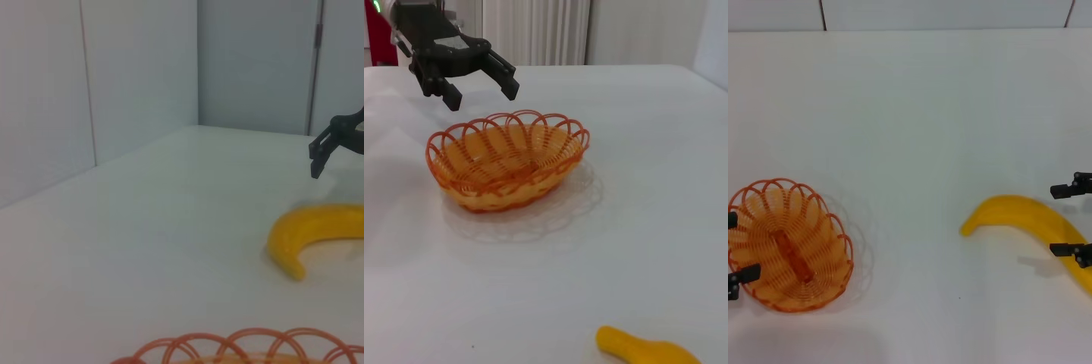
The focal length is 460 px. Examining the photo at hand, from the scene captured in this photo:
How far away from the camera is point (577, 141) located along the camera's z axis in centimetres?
46.1

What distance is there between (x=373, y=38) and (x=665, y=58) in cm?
212.1

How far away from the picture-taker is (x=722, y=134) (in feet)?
2.02

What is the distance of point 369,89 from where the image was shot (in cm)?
69.1

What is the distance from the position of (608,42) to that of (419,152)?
1.20 meters

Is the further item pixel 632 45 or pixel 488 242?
pixel 632 45

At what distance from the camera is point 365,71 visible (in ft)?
2.52

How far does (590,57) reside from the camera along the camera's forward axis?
1812mm

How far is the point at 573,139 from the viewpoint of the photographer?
1.535 feet

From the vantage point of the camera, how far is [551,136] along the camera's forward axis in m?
0.49

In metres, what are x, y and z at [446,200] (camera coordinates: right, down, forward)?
(-0.095, 0.018, 0.437)

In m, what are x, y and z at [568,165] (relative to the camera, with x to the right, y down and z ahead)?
(0.021, -0.015, 0.431)

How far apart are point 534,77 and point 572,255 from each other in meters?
0.48

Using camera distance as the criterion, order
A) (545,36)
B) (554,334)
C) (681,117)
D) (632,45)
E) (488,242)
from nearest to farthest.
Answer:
(554,334) → (488,242) → (681,117) → (632,45) → (545,36)

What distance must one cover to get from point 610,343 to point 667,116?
442mm

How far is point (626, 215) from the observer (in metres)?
0.43

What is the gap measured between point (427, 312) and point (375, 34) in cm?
267.8

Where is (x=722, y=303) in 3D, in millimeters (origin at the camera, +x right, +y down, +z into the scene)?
(129, 89, 340)

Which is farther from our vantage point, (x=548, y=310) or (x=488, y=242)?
(x=488, y=242)

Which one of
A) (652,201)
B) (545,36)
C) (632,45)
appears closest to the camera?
(652,201)

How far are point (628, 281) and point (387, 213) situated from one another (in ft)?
0.72

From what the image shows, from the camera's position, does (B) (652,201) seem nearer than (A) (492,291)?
No

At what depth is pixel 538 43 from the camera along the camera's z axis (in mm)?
1801
